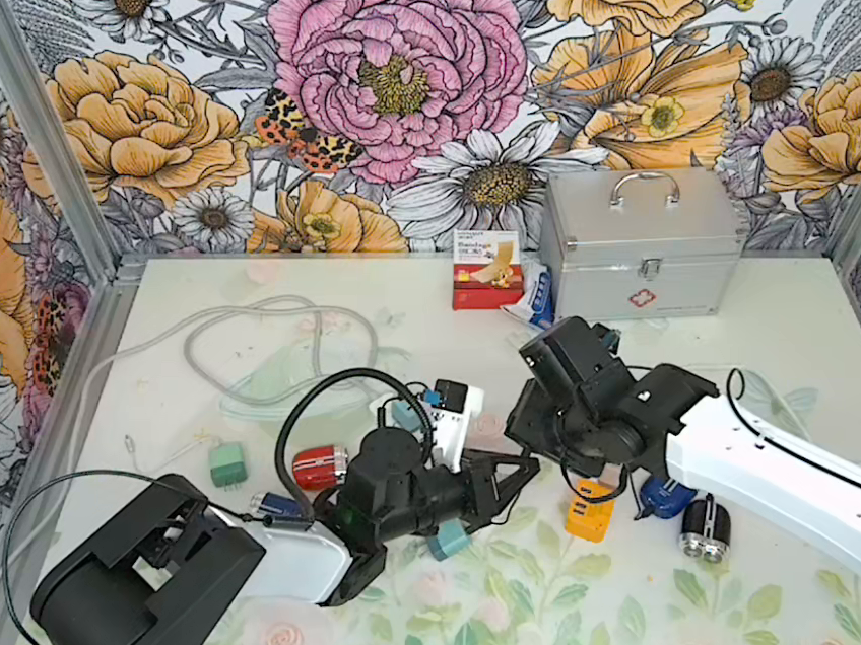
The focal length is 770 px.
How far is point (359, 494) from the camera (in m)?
0.707
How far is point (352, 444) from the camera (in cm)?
100.7
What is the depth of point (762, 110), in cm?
107.4
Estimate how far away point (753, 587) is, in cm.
89.4
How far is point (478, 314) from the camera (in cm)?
116.4
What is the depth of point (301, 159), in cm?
113.3
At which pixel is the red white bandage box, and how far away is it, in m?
(487, 270), 1.175 m
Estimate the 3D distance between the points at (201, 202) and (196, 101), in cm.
18.2
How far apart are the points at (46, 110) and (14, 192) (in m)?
0.120
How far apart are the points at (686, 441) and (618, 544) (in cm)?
42.9
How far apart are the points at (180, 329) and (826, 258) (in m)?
1.031
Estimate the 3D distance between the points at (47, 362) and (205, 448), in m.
0.294
